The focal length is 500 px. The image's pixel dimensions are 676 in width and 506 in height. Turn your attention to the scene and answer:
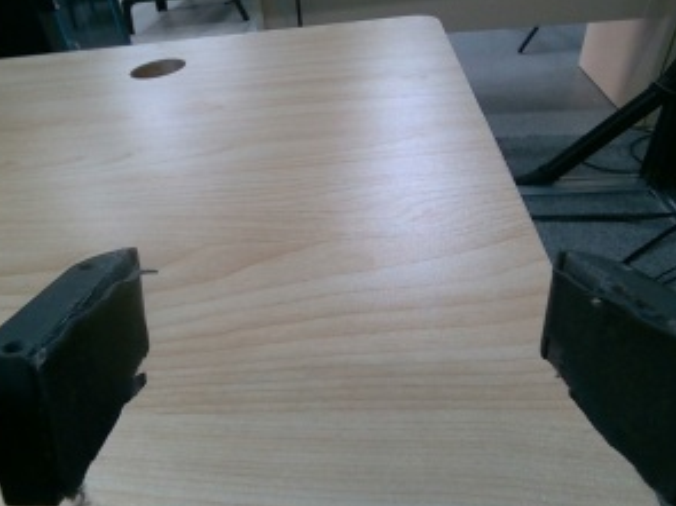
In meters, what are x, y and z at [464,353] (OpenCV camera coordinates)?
(0.041, 0.033, 0.167)

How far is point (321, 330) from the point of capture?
0.18 m

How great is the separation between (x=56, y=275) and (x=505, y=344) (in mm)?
188

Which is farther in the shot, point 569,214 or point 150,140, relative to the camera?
point 569,214

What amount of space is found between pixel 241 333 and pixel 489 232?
111mm

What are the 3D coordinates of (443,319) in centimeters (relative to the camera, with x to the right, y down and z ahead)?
(3.7, 2.3, 17.9)

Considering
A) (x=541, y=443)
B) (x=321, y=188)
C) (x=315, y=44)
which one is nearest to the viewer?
(x=541, y=443)

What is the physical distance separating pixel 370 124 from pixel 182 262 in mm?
149

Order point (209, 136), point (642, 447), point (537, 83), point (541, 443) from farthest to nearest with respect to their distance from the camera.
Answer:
point (537, 83)
point (209, 136)
point (541, 443)
point (642, 447)

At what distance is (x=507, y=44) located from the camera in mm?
2295

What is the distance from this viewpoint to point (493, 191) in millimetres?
237

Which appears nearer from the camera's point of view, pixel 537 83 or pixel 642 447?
pixel 642 447

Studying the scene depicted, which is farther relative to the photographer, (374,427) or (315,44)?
(315,44)

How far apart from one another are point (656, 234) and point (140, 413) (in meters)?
1.32

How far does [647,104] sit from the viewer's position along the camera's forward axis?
4.000 ft

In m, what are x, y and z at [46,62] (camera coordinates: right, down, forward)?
(-0.295, -0.193, 0.481)

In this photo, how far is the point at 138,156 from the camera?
29.6 centimetres

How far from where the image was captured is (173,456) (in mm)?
143

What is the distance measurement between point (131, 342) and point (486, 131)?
0.25m

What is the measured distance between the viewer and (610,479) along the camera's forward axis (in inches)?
5.25

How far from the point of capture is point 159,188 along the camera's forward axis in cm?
26.5

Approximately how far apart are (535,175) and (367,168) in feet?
4.09

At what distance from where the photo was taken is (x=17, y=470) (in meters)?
0.06
